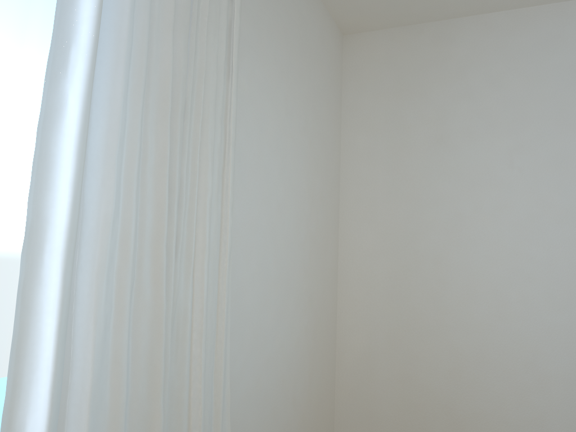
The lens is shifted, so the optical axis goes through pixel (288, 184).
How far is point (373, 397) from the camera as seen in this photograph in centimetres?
268

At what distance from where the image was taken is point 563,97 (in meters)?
2.59

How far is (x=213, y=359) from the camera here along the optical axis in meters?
1.48

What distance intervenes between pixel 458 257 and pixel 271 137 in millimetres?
1267

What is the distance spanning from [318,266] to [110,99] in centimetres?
168

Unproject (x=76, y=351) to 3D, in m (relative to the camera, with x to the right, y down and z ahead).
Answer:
(-0.43, 0.34, 1.01)

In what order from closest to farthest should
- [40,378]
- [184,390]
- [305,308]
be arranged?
[40,378] < [184,390] < [305,308]

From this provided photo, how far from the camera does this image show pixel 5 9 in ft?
3.50

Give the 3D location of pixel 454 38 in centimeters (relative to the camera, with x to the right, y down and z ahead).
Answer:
(96, -84, 287)

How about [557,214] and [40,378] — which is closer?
[40,378]

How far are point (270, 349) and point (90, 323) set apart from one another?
112 centimetres

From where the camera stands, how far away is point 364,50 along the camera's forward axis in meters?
3.07

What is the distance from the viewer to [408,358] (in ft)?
8.70

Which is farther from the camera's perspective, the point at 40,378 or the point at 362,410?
the point at 362,410

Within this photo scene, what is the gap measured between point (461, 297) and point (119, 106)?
211cm

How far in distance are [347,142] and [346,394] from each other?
1.43 meters

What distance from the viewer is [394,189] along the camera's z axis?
9.33ft

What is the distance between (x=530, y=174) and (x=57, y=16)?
7.67ft

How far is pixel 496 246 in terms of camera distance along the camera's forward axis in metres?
2.58

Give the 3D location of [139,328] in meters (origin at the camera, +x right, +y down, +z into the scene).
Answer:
(-0.34, 0.33, 1.13)

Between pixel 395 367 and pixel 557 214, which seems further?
pixel 395 367

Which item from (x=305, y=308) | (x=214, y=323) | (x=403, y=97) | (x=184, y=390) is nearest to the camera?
(x=184, y=390)

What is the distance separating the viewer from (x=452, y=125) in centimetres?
278
